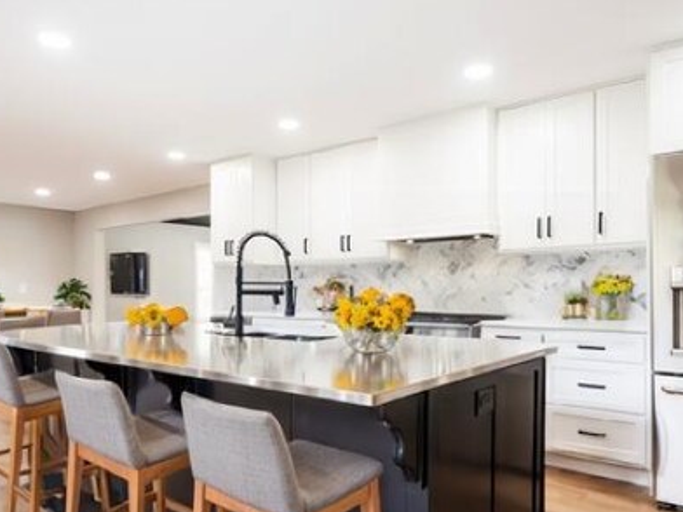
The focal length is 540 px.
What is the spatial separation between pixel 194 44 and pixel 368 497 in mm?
2394

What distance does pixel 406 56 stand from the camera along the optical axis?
303cm

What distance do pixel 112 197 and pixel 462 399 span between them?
272 inches

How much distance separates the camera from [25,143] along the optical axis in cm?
477

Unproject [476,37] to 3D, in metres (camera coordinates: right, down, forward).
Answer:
(0.68, -1.10, 2.80)

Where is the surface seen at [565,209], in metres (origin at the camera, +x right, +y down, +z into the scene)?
(1.45, -0.29, 3.52)

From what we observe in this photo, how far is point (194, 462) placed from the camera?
1.52 metres

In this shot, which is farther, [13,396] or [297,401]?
[13,396]

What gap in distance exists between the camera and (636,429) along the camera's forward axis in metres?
3.00

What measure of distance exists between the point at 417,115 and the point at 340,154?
0.97m

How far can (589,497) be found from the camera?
292 cm

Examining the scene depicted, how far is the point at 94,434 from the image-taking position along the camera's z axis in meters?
1.78

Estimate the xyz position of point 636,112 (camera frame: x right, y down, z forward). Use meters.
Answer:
(1.77, -0.86, 3.29)

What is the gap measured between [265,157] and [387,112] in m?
1.64

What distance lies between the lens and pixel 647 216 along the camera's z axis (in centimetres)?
321

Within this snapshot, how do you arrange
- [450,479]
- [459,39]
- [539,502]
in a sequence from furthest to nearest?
[459,39] > [539,502] > [450,479]

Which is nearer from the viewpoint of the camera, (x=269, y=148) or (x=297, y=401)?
(x=297, y=401)

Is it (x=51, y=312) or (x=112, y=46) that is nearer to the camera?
(x=112, y=46)

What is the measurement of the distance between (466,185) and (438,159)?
1.01 ft

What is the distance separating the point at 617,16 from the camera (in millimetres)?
2578

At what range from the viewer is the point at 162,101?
3.73 m

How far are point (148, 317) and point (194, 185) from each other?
4202 millimetres

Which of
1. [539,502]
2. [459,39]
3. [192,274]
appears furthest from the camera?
[192,274]
